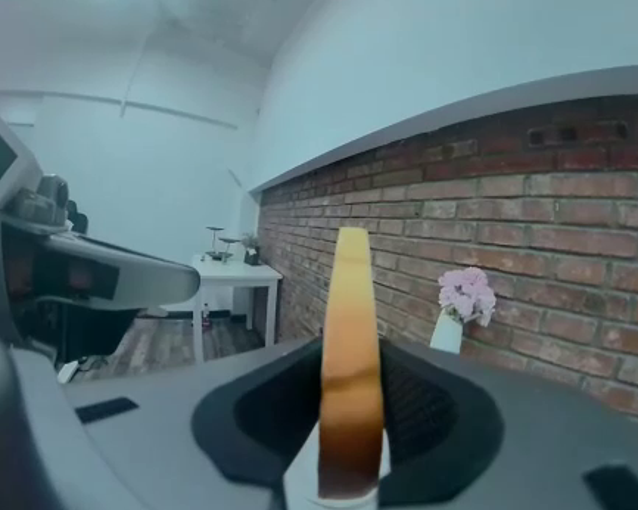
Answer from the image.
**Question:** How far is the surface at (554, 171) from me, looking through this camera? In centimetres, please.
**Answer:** 29.0 centimetres

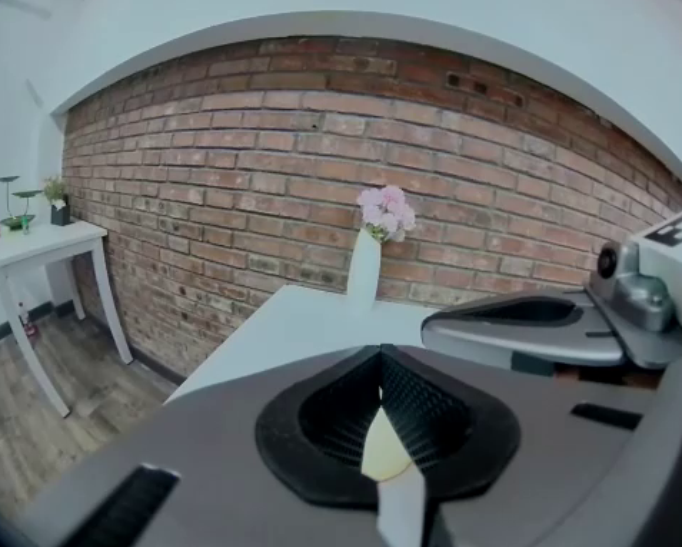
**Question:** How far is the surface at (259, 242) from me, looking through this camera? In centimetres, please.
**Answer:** 62.6 centimetres

